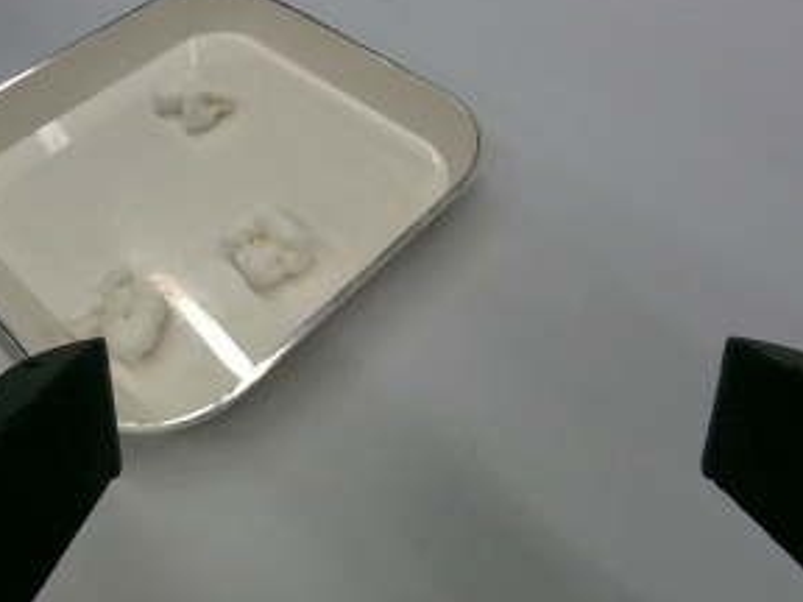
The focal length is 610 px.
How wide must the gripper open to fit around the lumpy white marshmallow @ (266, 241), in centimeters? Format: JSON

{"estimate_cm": 2.1}

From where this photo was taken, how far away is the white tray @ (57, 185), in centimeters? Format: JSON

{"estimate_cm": 20.8}

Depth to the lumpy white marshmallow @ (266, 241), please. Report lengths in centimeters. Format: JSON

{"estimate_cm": 18.3}

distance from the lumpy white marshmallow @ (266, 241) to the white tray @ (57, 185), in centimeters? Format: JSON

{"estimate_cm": 8.3}

